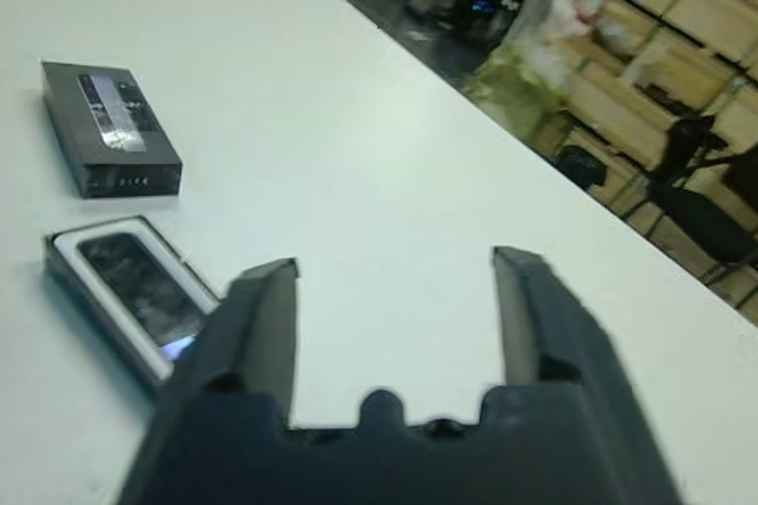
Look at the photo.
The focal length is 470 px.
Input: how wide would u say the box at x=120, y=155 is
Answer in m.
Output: Roughly 0.060m.
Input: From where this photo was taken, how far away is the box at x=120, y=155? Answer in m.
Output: Roughly 0.270m.
